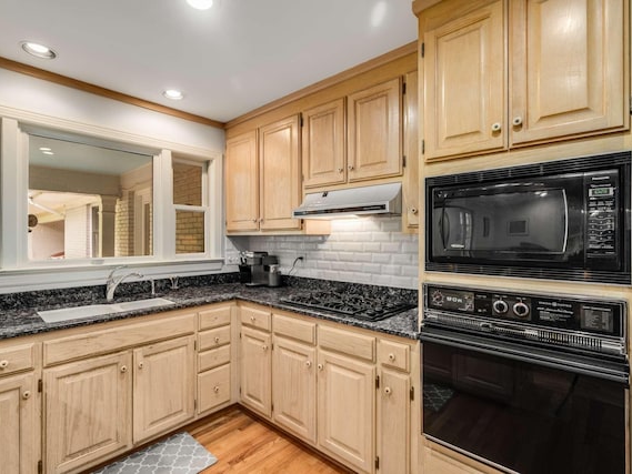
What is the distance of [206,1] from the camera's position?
1633mm

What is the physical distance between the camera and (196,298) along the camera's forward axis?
103 inches

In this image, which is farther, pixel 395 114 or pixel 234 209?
pixel 234 209

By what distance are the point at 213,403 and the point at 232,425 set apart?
220mm

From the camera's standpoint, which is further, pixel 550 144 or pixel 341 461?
pixel 341 461

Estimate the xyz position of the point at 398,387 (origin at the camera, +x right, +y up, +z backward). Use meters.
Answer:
(0.43, -0.79, -1.83)

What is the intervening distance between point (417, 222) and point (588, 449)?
48.7 inches

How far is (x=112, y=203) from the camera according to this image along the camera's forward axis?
2821 mm

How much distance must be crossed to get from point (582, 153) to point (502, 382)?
958mm

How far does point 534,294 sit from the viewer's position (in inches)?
55.8

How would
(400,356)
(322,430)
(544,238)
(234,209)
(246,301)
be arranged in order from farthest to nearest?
(234,209)
(246,301)
(322,430)
(400,356)
(544,238)

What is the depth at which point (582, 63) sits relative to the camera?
131 cm

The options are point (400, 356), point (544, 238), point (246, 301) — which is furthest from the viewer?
point (246, 301)

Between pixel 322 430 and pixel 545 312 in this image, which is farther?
pixel 322 430

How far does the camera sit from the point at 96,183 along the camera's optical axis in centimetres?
273

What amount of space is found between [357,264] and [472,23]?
175cm

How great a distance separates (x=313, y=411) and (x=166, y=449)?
1.06 metres

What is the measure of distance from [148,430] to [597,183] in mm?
2790

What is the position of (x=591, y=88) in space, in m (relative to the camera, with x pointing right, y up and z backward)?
(1.00, 0.54, -1.30)

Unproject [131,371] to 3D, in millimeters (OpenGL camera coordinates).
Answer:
(-1209, -879, -2197)

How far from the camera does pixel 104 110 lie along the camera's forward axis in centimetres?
259

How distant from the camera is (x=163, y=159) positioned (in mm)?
3000

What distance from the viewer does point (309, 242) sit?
3.15 m
